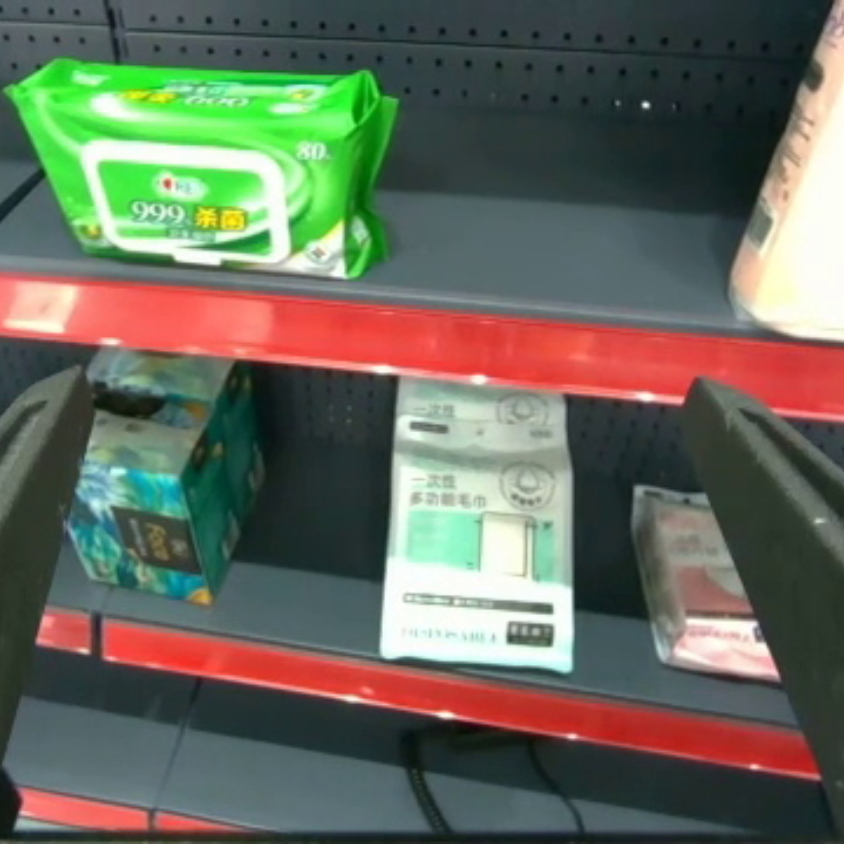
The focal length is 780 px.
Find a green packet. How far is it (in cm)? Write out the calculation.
Location: (212, 165)
Endpoints: (42, 162), (375, 175)
Span in pixels = √((375 - 42)² + (175 - 162)²) = 333 px
Physical span ≈ 17.7 cm
Distance from the camera = focal length × physical span / span in pixels = 780 × 17.7 / 333 = 41.5 cm
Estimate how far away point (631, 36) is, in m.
0.568
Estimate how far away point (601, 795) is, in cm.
91.2
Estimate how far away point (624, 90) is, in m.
0.592
